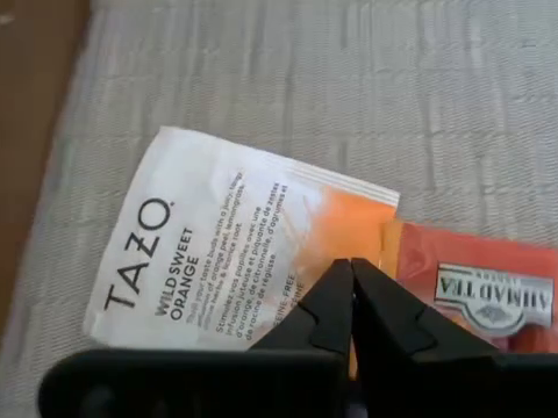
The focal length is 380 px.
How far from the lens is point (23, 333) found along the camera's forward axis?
117mm

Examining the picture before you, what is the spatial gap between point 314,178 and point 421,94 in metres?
0.047

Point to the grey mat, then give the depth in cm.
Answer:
(429, 105), 12.2 cm

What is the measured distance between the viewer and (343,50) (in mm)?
131

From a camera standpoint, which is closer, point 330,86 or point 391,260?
point 391,260

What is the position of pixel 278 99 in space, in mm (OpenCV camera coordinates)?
(0, -37, 129)

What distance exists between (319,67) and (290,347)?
4.00 inches

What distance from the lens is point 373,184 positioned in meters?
0.117

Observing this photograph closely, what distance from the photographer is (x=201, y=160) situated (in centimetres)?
12.5

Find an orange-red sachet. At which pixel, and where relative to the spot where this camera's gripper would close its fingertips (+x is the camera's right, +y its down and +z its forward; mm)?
[499,289], offset (41, 3, -8)

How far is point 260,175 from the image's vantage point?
122 mm

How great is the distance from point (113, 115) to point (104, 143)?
0.011 meters

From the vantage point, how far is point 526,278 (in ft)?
0.328

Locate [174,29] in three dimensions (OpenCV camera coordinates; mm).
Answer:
(-37, -65, 141)

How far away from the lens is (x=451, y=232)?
0.108 metres

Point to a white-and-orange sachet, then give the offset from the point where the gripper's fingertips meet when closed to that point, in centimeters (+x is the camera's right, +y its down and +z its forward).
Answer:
[220,266], offset (-3.8, -0.3, 0.7)

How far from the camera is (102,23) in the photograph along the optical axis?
14.6 cm

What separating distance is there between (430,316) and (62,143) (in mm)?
129

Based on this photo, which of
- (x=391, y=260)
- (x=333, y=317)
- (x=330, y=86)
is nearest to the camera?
(x=333, y=317)

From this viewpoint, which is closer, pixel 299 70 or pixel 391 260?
pixel 391 260
